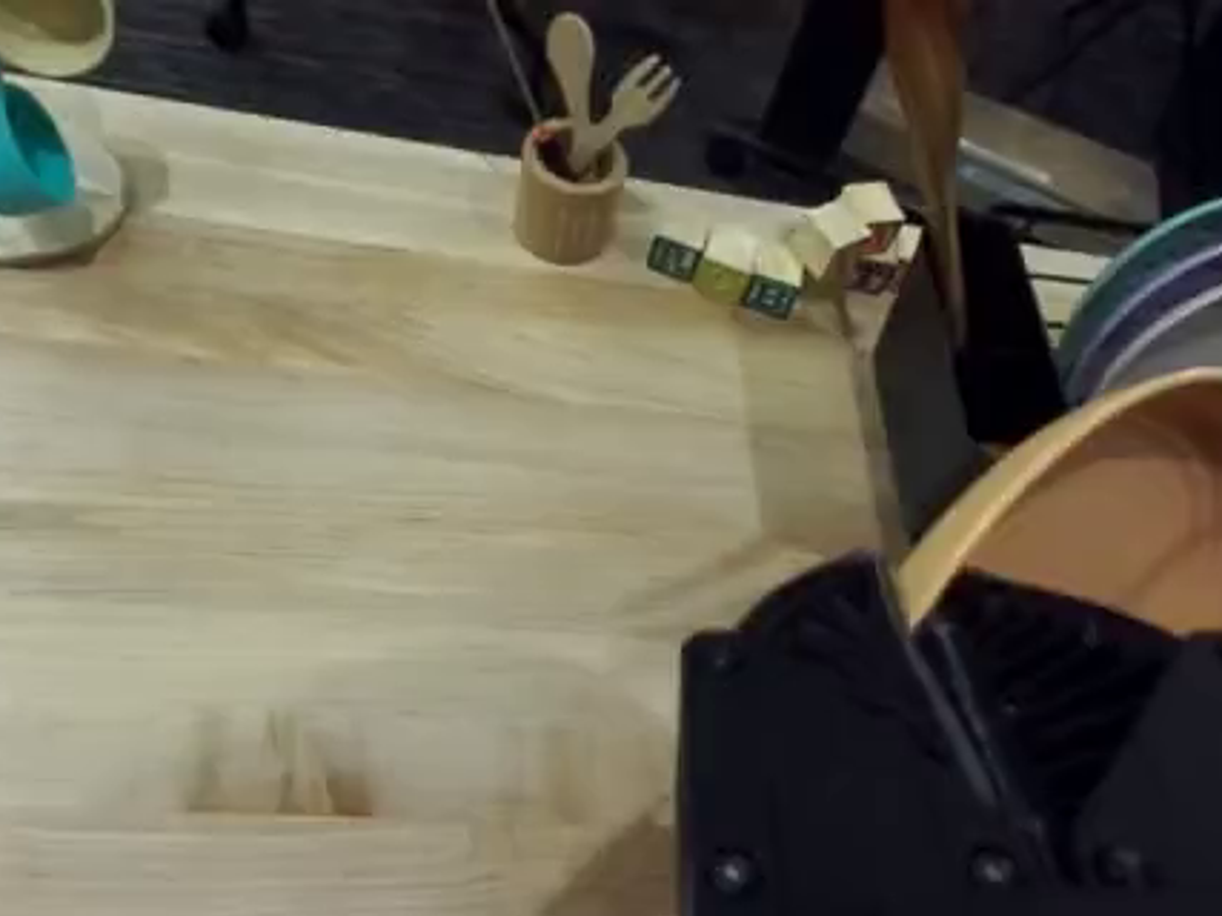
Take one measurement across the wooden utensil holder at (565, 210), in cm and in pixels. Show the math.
Real size ~ 5.6 cm
Edges: (519, 182), (617, 205)
Apparent size = sqrt((617 - 519)**2 + (205 - 182)**2) = 101 px
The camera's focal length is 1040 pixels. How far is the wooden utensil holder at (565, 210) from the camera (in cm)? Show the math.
Distance from the camera = focal length * real size / apparent size = 1040 * 5.6 / 101 = 57.7 cm
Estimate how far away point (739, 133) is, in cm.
190.8
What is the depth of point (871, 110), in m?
1.94
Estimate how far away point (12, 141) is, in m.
0.47
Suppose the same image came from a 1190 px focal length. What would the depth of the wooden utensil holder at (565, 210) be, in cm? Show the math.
Distance from the camera = focal length * real size / apparent size = 1190 * 5.6 / 101 = 66.0 cm
